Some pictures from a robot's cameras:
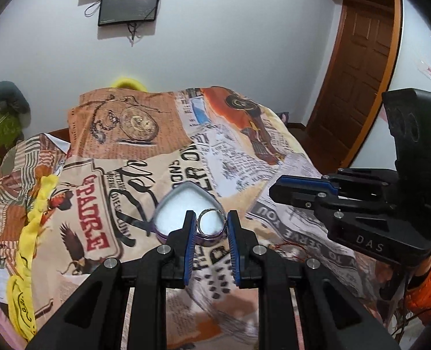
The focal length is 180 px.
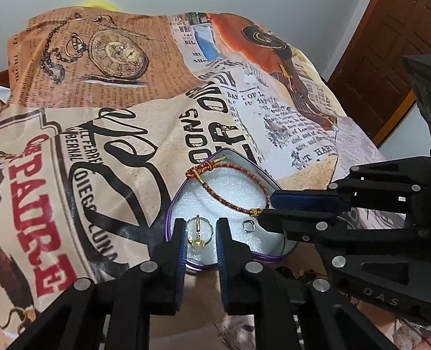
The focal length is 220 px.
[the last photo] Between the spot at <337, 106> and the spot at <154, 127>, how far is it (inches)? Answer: 19.6 in.
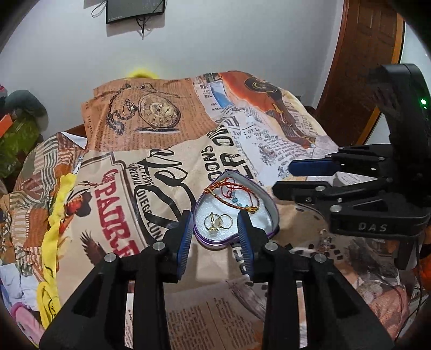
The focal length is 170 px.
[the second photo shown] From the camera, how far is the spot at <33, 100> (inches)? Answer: 9.4 in.
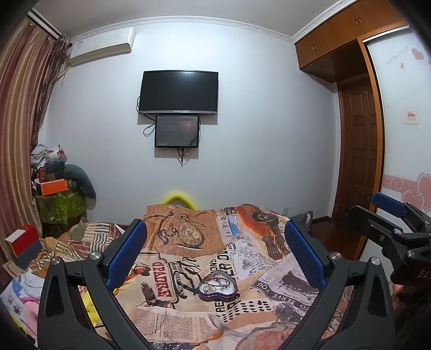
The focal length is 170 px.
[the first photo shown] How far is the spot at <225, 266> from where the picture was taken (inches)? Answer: 7.9 in.
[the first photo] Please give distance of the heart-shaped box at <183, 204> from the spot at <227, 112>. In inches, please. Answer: 19.9 in.
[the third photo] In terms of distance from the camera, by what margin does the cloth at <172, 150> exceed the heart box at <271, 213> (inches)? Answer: 5.7 in.
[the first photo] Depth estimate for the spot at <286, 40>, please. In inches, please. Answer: 48.2 in.
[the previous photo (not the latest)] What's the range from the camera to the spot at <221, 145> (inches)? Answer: 11.6 in.
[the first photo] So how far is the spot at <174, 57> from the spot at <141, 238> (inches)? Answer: 51.2 in.
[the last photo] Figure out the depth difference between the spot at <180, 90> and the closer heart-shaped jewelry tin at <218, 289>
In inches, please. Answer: 39.8 in.
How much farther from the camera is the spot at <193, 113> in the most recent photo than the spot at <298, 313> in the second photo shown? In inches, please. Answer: 53.9 in.
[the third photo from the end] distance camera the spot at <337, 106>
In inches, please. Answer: 20.0 in.
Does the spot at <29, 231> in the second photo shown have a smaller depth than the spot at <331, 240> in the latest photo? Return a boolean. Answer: True
